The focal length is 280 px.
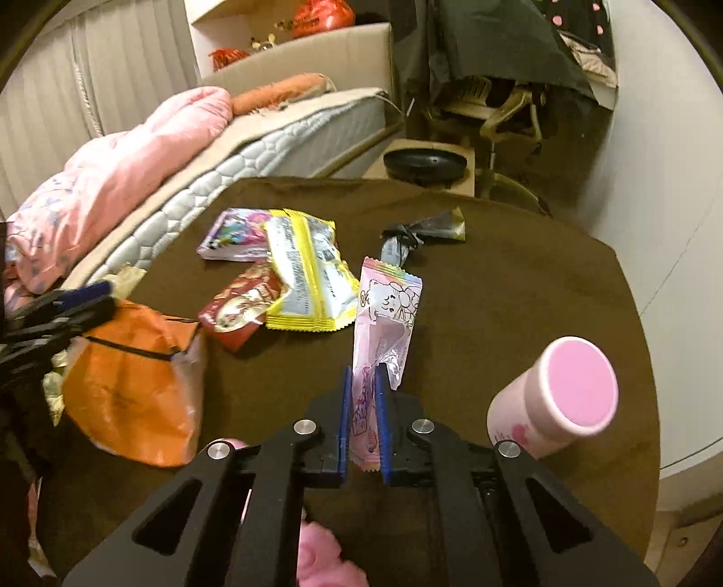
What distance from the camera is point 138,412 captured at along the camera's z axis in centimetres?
12.9

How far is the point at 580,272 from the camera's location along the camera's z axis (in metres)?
0.21

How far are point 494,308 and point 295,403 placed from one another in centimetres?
15.7

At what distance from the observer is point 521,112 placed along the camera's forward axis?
64.6 centimetres

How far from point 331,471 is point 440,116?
3.819 ft

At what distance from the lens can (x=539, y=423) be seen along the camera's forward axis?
0.10 m

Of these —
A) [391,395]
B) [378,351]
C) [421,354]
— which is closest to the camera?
[391,395]

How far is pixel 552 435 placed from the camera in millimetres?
92

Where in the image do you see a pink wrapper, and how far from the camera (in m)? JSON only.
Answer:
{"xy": [387, 316], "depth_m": 0.142}

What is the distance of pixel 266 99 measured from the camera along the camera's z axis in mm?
883

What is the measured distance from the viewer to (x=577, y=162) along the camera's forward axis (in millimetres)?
934

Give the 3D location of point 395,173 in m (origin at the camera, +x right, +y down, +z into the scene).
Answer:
(0.096, -0.369, 0.731)

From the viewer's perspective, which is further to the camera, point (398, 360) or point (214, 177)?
point (214, 177)

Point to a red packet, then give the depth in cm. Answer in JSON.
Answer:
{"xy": [240, 312], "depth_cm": 18.2}

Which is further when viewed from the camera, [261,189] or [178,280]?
[261,189]

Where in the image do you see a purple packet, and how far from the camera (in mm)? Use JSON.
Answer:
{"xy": [231, 235], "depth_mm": 239}

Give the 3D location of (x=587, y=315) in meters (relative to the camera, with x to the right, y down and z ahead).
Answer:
(0.198, 0.010, 0.186)

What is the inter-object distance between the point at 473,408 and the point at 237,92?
1.88 meters

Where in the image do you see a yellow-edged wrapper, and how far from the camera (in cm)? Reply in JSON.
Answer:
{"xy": [307, 280], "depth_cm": 19.4}

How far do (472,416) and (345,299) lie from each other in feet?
0.39

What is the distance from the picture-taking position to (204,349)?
173 mm

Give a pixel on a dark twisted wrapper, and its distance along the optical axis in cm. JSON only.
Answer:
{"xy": [425, 230], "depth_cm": 23.2}

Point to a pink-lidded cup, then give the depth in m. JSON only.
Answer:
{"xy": [561, 393], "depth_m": 0.092}
